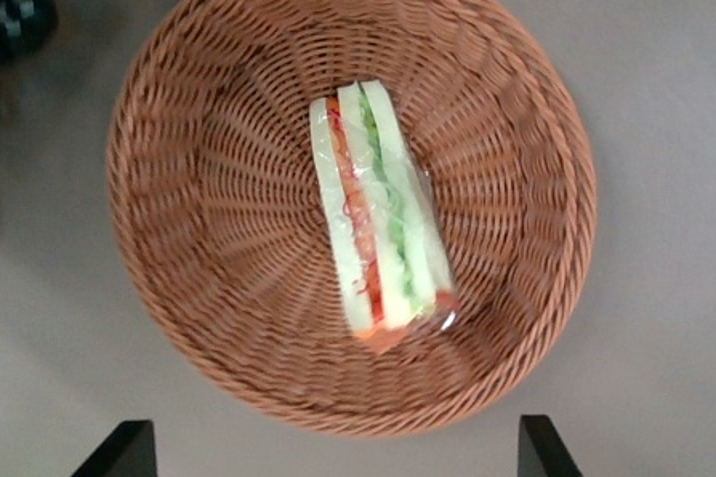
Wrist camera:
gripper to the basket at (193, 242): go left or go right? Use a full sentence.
Relative to the gripper, the basket at (193, 242) is on the left.
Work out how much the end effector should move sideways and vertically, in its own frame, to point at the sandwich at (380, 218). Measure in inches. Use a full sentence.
Aligning the claw with the sandwich at (380, 218) in the tool frame takes 0.3 in to the left and 1.0 in up.
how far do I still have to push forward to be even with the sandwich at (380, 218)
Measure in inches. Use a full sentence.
Only counting the approach direction, the sandwich at (380, 218) is forward of the fingertip plane by 6.3 in.
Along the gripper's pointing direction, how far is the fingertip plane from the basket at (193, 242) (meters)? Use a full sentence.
The approach depth from the fingertips to the basket at (193, 242) is about 0.264 m.
